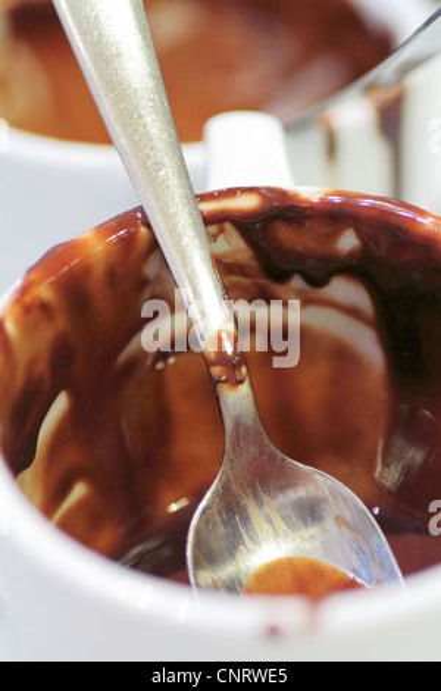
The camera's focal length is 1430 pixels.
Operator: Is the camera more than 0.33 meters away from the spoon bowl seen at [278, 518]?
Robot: no
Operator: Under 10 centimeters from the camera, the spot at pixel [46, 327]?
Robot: no
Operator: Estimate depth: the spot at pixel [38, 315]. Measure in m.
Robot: It's about 0.211 meters away.
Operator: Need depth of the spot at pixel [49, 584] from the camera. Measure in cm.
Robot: Roughly 18.0 centimeters.
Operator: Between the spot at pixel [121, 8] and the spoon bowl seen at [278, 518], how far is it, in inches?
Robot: Around 3.3 inches.
